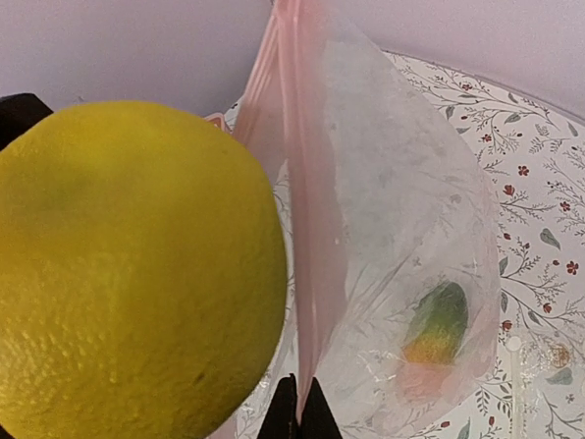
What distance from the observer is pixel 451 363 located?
29.2 cm

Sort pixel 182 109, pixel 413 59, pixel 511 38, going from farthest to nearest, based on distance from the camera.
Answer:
pixel 182 109 > pixel 413 59 > pixel 511 38

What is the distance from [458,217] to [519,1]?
1.049 ft

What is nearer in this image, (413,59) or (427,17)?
(427,17)

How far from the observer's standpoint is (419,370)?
29.2cm

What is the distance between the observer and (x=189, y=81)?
58.3 cm

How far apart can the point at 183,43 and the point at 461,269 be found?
0.575 metres

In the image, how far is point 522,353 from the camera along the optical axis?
0.274 metres

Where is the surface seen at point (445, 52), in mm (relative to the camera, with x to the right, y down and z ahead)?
(261, -285, 482)

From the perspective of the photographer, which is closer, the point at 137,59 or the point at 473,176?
the point at 473,176

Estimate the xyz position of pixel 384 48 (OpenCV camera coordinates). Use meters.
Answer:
(0.173, -0.323, 0.560)

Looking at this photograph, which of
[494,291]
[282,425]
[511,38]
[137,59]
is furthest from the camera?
[137,59]

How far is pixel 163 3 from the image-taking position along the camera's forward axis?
0.461 metres

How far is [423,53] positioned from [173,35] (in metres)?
0.448

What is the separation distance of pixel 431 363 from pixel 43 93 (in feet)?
2.059

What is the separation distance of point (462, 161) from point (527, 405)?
1.006ft

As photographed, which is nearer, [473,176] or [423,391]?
[423,391]

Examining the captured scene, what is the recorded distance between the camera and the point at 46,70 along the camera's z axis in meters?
0.376

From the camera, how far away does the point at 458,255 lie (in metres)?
0.339

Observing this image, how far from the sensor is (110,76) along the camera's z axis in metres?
0.464

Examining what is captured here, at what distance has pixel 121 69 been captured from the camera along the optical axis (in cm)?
47.2

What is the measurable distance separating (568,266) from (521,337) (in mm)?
104

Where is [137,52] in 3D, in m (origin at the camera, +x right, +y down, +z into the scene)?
(-0.263, -0.283, 0.478)
